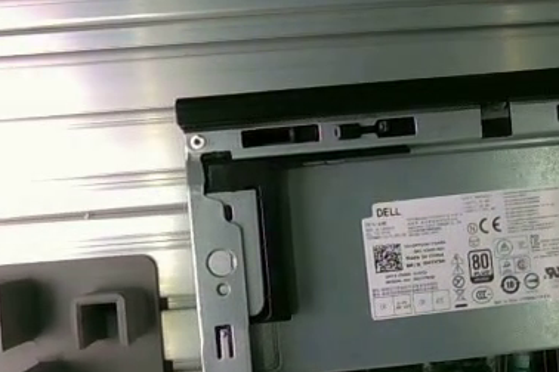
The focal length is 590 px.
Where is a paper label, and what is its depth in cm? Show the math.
Pixel: (475, 250)
Edge pixels: (464, 195), (475, 307)
Span in pixels = √((475 - 464)² + (307 - 195)²) = 113 px
Real span ≈ 4.1 cm
Distance from the camera = focal length · real span / span in pixels = 590 · 4.1 / 113 = 21.4 cm
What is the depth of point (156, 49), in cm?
36.7
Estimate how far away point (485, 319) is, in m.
0.216
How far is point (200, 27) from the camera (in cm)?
36.7
